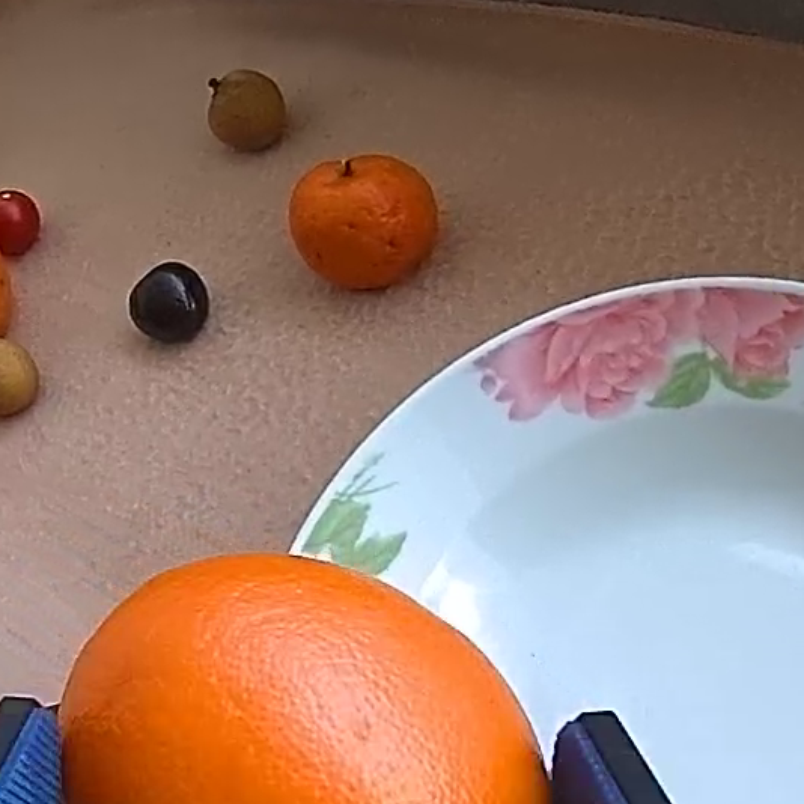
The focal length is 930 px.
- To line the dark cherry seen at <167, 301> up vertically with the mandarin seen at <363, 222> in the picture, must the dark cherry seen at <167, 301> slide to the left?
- no
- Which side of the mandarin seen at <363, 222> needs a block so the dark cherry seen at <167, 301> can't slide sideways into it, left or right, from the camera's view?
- left
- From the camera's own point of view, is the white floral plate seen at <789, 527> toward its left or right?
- right
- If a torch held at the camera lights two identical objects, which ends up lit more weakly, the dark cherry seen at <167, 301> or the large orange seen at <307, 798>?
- the dark cherry
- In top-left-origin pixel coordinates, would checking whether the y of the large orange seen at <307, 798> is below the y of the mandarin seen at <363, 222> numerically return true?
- no
